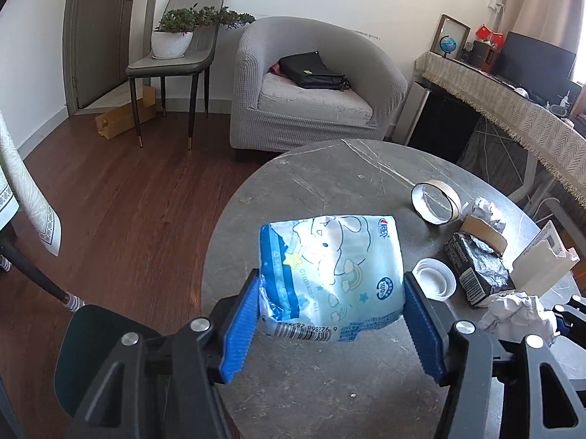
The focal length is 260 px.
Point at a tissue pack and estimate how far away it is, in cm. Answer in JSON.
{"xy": [332, 272], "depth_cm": 11.7}
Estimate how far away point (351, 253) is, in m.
0.12
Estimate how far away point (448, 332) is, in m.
0.07
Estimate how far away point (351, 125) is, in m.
1.04
